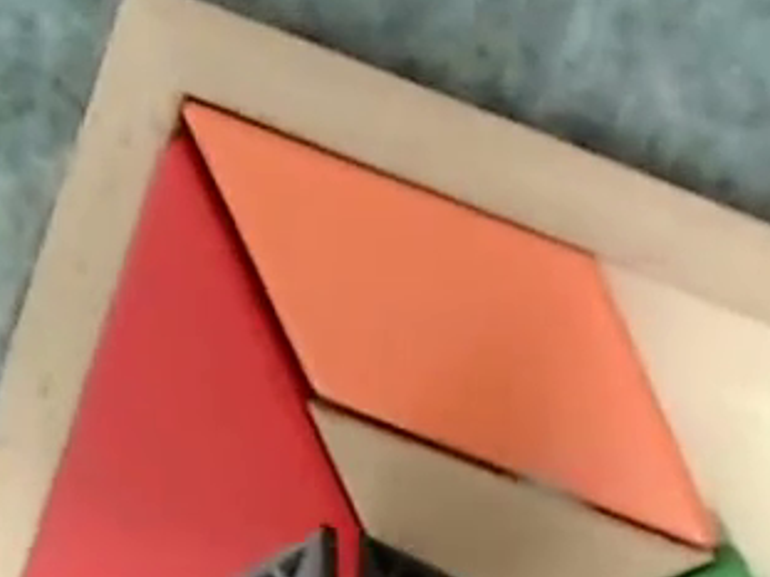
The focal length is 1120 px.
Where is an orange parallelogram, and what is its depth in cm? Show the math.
Pixel: (456, 333)
Endpoints: (407, 432), (493, 216)
Apparent size = sqrt((493 - 407)^2 + (432 - 216)^2) = 232 px
Actual size: about 2.5 cm
Depth = focal length * actual size / apparent size = 1120 * 2.5 / 232 = 12.1 cm
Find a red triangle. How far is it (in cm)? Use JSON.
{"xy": [159, 494], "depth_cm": 12.7}
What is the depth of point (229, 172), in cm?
11.9
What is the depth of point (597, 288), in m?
0.118
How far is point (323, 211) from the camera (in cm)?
11.9
